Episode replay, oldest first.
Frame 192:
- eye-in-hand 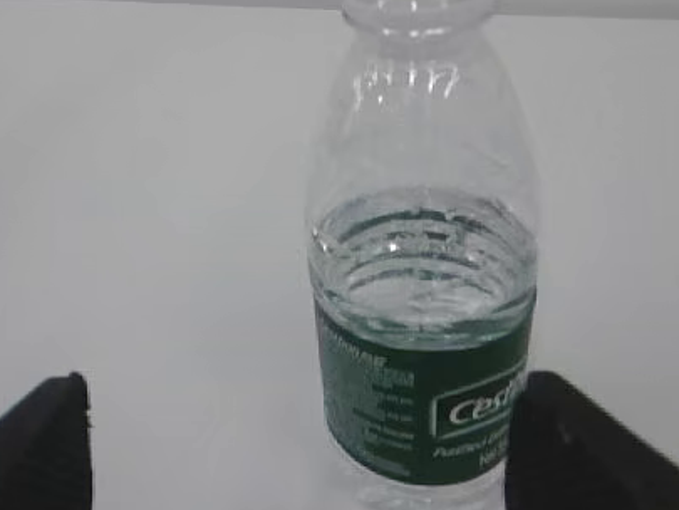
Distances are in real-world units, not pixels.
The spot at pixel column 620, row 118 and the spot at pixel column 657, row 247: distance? approximately 10.9 cm
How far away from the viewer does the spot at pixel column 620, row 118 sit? approximately 43.6 cm
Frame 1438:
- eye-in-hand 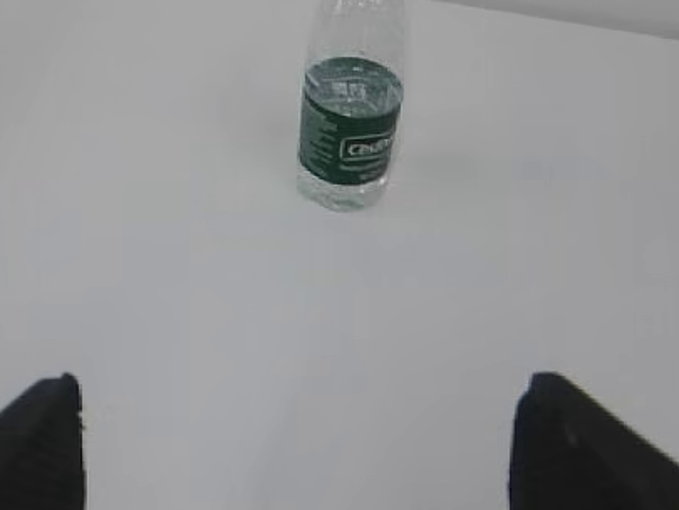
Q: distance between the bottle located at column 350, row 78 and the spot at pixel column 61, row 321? approximately 20.8 cm
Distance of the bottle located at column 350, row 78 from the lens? approximately 45.4 cm
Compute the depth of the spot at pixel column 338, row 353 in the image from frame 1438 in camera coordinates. approximately 44.6 cm
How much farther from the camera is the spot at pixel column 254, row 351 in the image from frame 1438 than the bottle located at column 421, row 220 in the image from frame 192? 24.6 cm
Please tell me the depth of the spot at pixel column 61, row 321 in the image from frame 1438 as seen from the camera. approximately 44.3 cm
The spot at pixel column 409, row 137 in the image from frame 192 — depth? approximately 18.9 cm
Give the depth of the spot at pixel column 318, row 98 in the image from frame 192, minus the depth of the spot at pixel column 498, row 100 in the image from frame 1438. -13.6 cm
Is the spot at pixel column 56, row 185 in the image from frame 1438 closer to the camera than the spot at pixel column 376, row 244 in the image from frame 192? no
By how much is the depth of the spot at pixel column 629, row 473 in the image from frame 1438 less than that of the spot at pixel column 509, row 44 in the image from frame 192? 42.7 cm
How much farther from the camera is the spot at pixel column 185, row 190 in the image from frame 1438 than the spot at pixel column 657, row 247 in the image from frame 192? 16.8 cm
